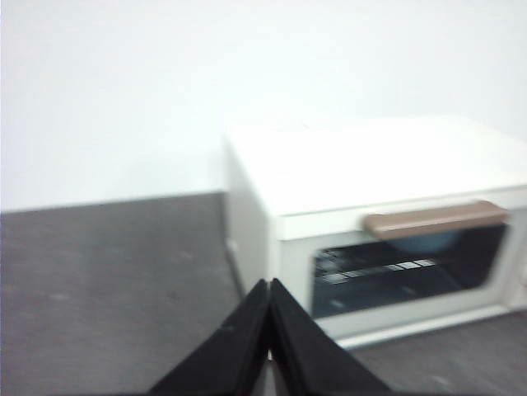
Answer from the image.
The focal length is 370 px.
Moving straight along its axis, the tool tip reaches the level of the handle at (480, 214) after 20 centimeters.
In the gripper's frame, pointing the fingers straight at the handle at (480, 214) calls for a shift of 19 centimeters to the right and 6 centimeters down.
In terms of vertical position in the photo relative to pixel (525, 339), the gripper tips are further up.
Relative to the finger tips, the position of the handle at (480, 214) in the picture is higher.
